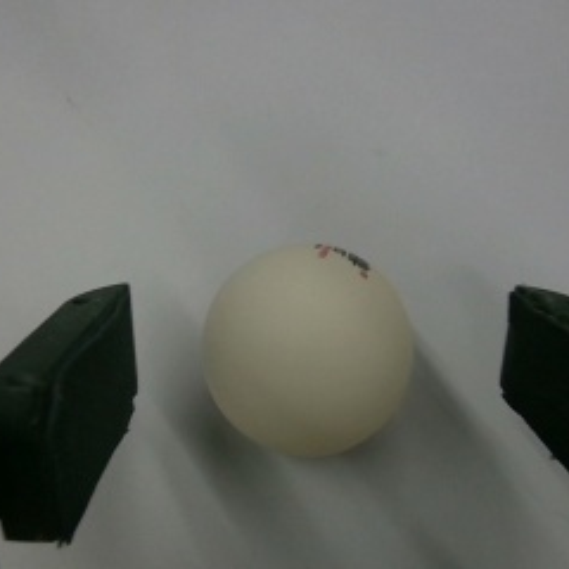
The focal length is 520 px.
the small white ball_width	37 mm
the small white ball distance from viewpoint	82 mm
